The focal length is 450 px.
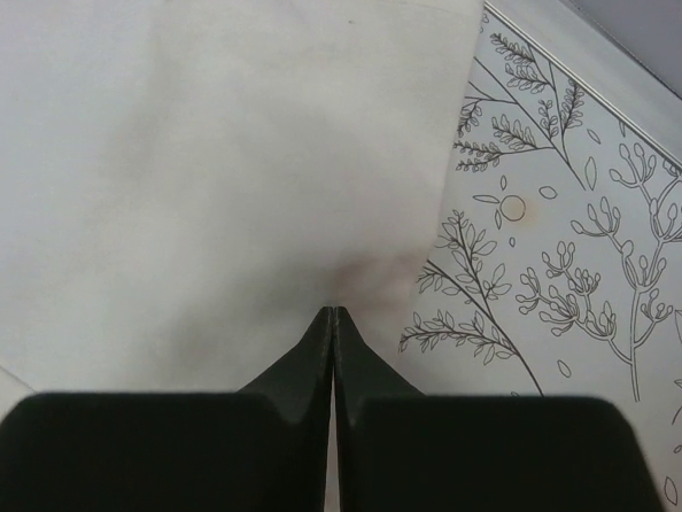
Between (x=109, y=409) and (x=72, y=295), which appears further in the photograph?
(x=72, y=295)

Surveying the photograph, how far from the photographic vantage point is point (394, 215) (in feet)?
0.512

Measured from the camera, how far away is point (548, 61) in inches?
6.29

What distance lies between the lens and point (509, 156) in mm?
158

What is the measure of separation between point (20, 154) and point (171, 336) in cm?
8.1

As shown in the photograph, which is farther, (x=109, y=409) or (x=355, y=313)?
(x=355, y=313)

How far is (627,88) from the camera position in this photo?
0.165m

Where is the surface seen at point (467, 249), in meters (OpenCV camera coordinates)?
(0.044, -0.002, 0.157)

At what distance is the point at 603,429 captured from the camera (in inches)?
1.27

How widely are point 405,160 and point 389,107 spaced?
0.76 inches

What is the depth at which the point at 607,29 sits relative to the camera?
0.550ft

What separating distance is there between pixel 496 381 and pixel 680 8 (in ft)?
0.471

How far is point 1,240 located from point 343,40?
136 mm

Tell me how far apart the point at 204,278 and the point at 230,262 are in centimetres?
1.0

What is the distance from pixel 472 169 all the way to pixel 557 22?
65mm

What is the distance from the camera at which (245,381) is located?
15.2 centimetres

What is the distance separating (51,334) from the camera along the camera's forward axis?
151mm

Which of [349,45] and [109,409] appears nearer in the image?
[109,409]

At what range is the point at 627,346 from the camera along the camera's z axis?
0.519 ft

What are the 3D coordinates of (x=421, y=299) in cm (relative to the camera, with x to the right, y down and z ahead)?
(2.8, 1.5, 15.6)

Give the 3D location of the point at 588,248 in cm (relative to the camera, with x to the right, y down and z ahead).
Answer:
(8.7, -0.3, 15.9)
